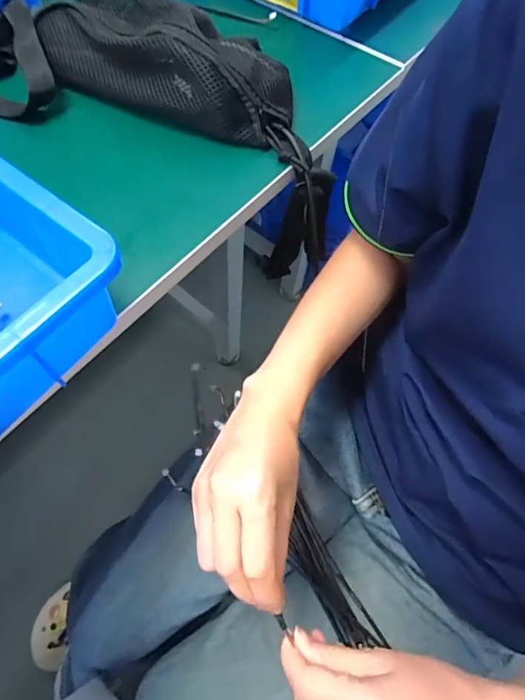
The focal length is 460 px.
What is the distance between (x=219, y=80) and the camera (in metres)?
0.343

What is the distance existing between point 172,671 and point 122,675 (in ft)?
0.177

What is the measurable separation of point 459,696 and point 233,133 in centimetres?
40.0

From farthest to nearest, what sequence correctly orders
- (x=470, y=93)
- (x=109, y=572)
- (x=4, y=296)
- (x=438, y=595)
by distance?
1. (x=109, y=572)
2. (x=438, y=595)
3. (x=4, y=296)
4. (x=470, y=93)

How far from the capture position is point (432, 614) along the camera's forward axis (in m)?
0.426

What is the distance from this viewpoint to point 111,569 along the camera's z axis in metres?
0.479

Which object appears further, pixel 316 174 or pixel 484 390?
pixel 316 174

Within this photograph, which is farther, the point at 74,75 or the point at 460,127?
the point at 74,75

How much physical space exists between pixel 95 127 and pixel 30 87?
6.2cm

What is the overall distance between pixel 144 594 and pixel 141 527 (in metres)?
0.058

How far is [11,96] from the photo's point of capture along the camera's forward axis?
399 mm

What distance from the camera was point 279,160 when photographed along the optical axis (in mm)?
377

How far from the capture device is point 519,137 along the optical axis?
0.707ft

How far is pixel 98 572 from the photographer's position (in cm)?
49.7

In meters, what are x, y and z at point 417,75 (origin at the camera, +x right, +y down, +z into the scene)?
(0.092, -0.164, 0.255)

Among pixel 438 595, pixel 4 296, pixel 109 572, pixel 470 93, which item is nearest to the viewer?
pixel 470 93

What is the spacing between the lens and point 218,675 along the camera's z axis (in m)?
0.464

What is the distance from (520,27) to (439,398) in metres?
0.248

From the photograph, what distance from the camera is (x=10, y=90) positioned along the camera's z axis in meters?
0.400

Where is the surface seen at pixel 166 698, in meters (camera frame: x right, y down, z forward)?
(-0.091, 0.318, 0.473)

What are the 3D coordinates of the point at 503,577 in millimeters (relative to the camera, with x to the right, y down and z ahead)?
(191, 176, 400)

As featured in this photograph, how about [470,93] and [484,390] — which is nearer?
[470,93]

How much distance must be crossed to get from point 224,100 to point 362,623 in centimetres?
45.9
